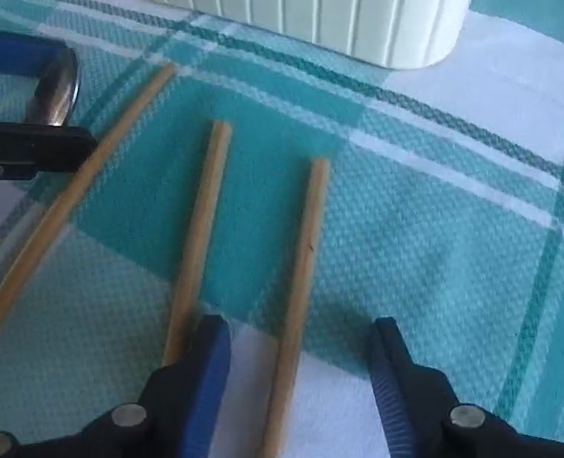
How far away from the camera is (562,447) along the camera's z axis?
66mm

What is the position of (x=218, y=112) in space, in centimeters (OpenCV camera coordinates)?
(-2.3, -4.2, 16.1)

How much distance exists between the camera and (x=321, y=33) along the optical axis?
167 mm

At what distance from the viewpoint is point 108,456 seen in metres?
0.07

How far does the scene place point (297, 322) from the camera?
0.12 m

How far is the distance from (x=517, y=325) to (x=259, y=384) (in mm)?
78

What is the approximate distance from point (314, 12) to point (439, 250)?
9.9cm

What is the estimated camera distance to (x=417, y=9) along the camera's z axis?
141mm

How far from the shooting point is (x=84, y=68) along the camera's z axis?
0.17m

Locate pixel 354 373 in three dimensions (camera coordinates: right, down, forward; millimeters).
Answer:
(20, 40, 121)

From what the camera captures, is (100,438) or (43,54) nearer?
(100,438)

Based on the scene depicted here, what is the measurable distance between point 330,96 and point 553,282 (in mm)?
102

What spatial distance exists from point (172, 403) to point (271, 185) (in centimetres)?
8.1

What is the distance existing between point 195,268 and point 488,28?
16.5cm

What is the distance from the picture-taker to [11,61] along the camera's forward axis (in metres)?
0.15

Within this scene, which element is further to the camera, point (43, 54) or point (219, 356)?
point (43, 54)

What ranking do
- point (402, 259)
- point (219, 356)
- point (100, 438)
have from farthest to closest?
point (402, 259)
point (219, 356)
point (100, 438)

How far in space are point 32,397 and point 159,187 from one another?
80 mm

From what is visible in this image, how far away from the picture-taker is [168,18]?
0.613ft

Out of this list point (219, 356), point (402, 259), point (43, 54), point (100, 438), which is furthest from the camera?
point (43, 54)

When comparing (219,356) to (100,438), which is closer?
(100,438)

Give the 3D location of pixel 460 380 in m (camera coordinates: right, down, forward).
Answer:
(0.050, 0.044, 0.119)

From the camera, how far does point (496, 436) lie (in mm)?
68
